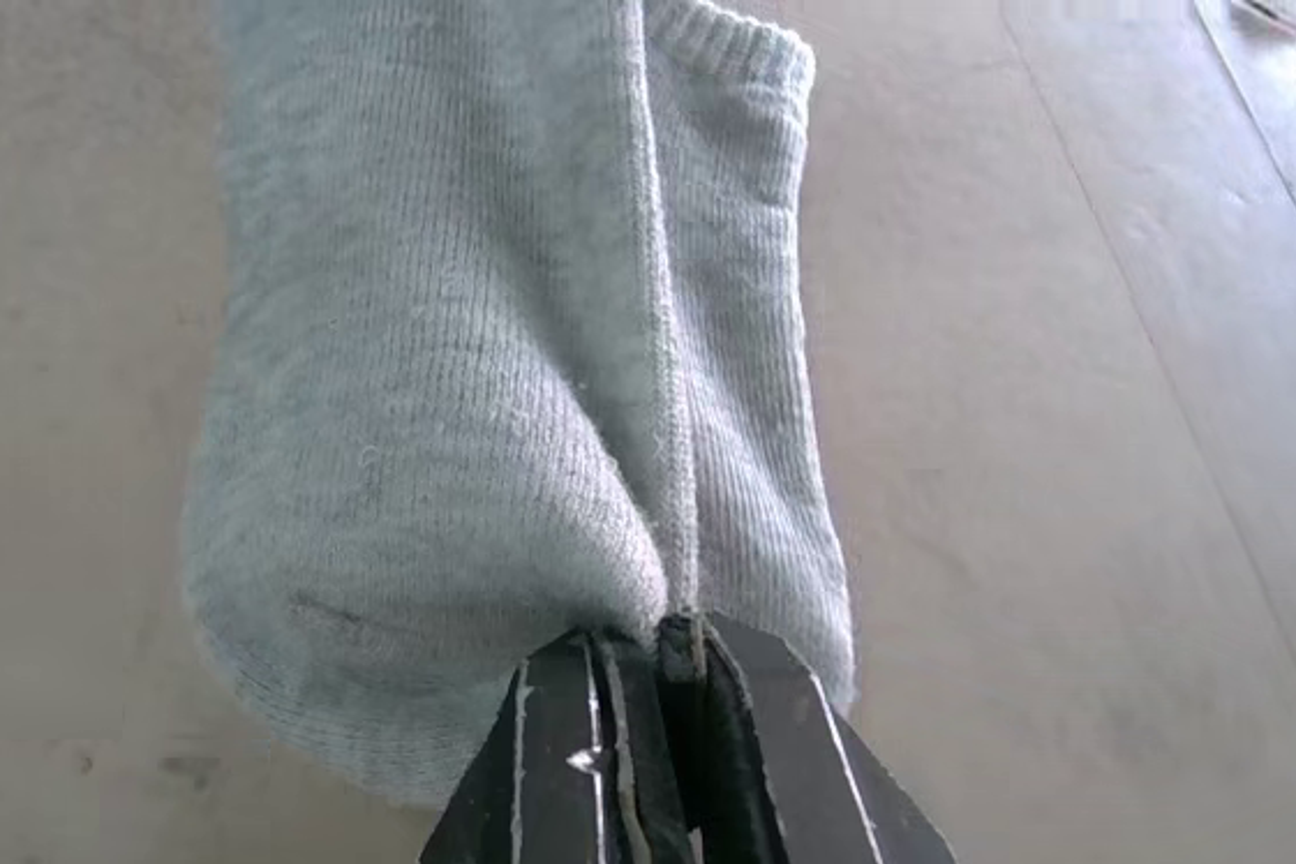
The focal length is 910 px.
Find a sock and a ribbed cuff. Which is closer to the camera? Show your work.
Sock: at (511, 410), depth ≈ 9.9 cm
Ribbed cuff: at (721, 45), depth ≈ 14.5 cm
Depths: 9.9 < 14.5
Closer to the camera: sock
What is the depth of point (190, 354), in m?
0.15
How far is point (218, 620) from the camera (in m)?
0.11
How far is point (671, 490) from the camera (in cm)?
9.9
